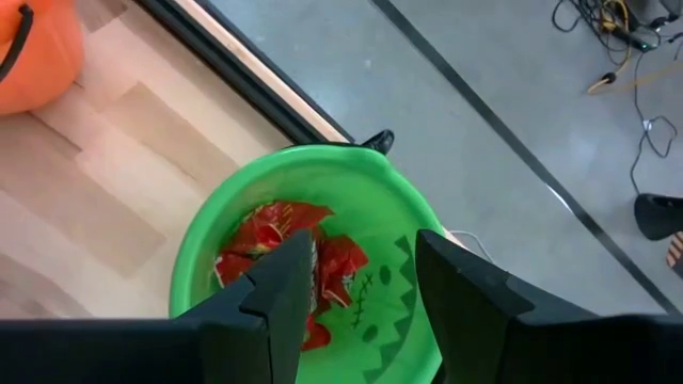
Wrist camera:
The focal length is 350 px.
How far are the tips of the gripper jaws from the orange pail? Use centimeters. Answer: 23.8
